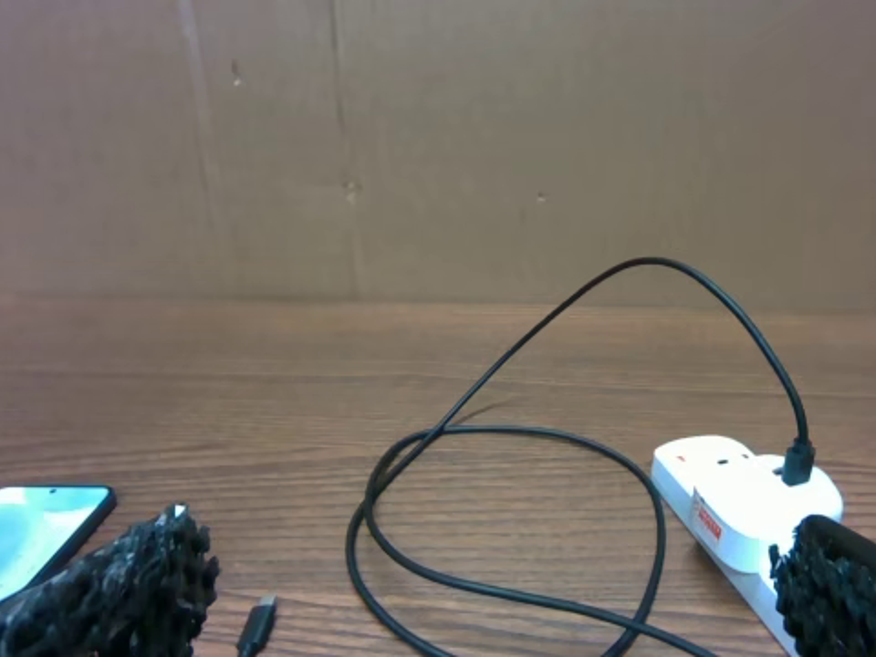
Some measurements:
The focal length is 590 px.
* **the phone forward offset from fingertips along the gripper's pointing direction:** 16.6 cm
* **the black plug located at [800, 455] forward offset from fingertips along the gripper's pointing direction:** 16.3 cm
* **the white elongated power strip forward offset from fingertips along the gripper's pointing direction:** 15.1 cm
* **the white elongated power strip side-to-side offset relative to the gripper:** 11.2 cm right
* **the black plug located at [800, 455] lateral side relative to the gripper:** right
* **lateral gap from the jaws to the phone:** 26.9 cm left
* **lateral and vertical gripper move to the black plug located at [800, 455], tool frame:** 14.1 cm right; 10.4 cm down
